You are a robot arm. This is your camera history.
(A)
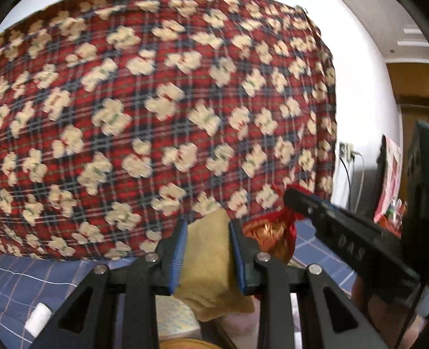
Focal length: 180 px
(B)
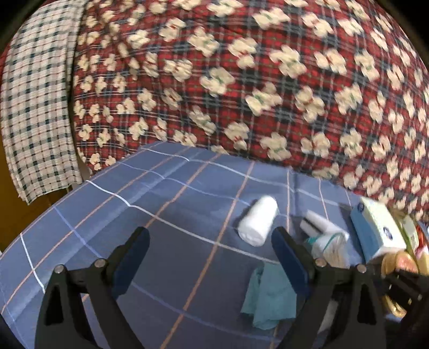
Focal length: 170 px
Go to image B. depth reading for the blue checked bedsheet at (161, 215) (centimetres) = 21.6
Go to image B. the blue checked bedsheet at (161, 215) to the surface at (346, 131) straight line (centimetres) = 41.3
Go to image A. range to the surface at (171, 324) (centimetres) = 15.8
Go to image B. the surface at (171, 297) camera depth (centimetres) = 12.5
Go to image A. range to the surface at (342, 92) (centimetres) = 59.6
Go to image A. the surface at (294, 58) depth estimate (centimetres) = 44.5
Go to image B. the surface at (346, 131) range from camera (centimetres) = 26.4
